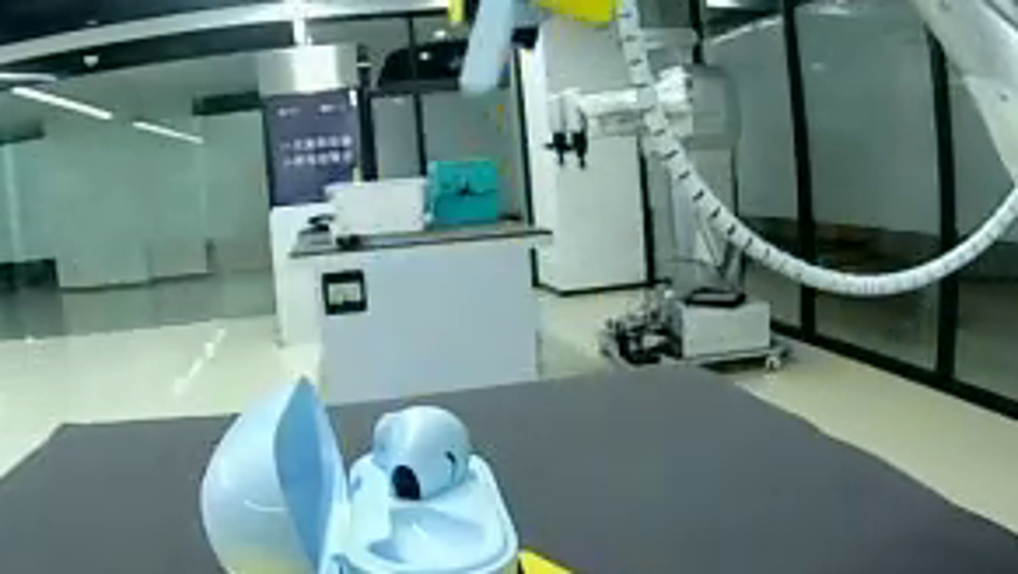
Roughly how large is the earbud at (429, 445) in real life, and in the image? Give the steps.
Actual size ~ 1.5 cm
Edges: (379, 471), (464, 429)
Size in pixels = sqrt((464 - 379)**2 + (471 - 429)**2) = 95 px
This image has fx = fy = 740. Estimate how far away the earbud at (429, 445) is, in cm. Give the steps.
Distance = focal length * actual size / size in pixels = 740 * 1.5 / 95 = 11.7 cm
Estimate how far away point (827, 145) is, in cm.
313.8
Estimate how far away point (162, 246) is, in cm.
479.9
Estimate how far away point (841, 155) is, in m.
3.046
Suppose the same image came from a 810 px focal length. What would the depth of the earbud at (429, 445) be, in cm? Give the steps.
Distance = focal length * actual size / size in pixels = 810 * 1.5 / 95 = 12.8 cm
